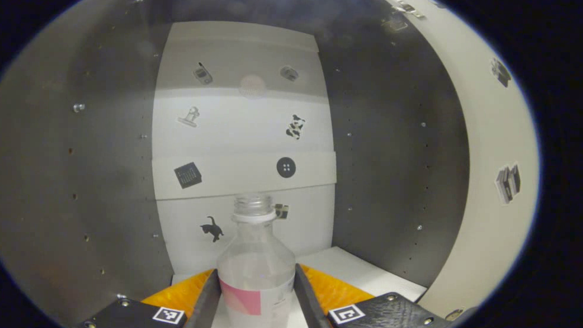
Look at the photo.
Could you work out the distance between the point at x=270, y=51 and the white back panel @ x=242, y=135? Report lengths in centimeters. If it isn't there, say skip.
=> 25 centimetres
